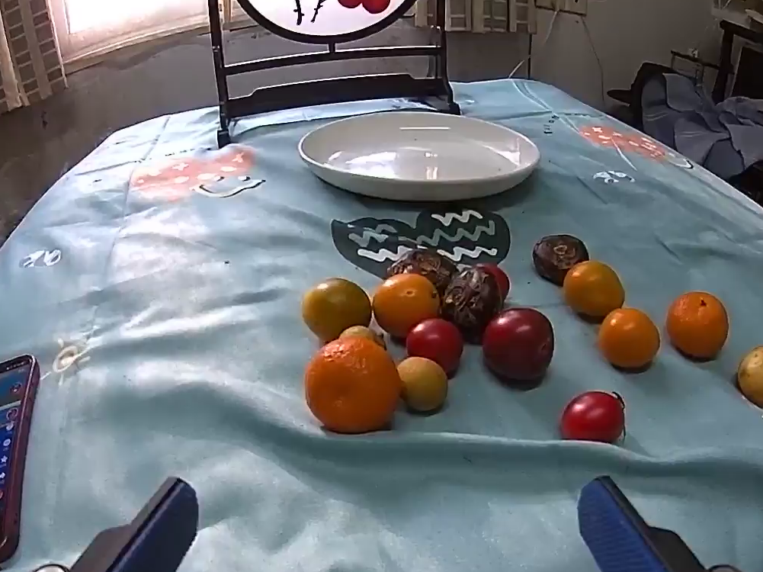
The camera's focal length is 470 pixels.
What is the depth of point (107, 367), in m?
0.264
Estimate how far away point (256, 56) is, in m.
1.075
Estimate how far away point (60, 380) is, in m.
0.257
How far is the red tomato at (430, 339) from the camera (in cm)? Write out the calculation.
Actual size ≈ 2.9 cm
Edge pixels: (412, 329), (460, 355)
Size in the image = √((460 − 412)² + (355 − 329)²) = 55 px
Depth = focal length × actual size ÷ size in the image = 470 × 2.9 ÷ 55 = 24.8 cm
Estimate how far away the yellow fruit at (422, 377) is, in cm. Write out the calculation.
Actual size ≈ 2.7 cm
Edge pixels: (418, 357), (430, 411)
Size in the image = √((430 − 418)² + (411 − 357)²) = 55 px
Depth = focal length × actual size ÷ size in the image = 470 × 2.7 ÷ 55 = 23.1 cm
